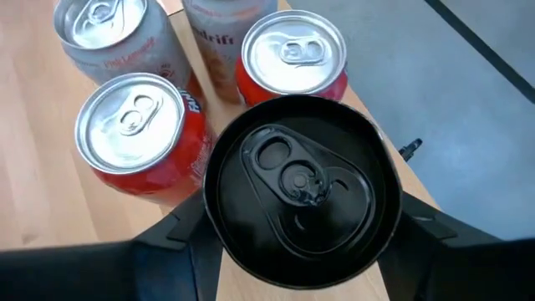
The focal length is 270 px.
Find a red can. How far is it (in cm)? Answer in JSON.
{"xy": [144, 133], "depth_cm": 12.8}
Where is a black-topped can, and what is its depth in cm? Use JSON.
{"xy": [303, 187], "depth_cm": 7.5}
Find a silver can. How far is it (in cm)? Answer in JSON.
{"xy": [115, 33], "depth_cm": 15.4}
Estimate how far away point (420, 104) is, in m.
1.37
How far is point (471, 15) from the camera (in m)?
1.53
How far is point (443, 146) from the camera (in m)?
1.29
